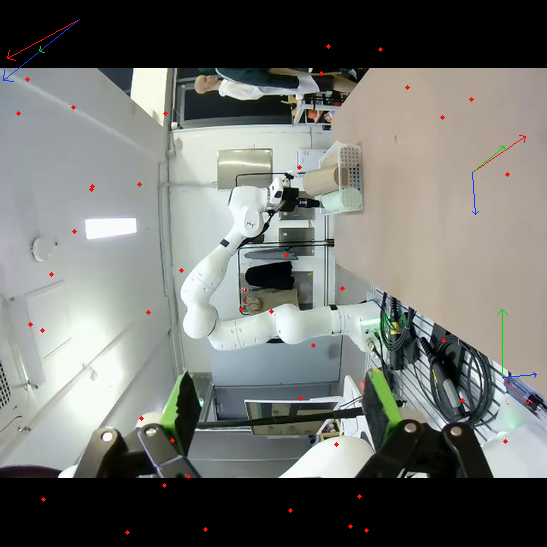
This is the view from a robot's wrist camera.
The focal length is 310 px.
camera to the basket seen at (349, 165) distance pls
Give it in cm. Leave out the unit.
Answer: 80
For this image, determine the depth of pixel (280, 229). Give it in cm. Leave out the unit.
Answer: 418
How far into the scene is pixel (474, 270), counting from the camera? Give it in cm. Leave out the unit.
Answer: 38
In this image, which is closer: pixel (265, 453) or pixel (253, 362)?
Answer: pixel (265, 453)
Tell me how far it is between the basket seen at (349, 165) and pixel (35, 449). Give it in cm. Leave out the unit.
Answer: 195
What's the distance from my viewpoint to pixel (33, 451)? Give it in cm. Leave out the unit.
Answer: 110
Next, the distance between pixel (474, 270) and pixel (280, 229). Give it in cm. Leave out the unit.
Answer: 388
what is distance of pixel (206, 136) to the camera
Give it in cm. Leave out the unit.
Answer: 393
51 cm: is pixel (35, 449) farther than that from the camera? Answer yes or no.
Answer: Yes.
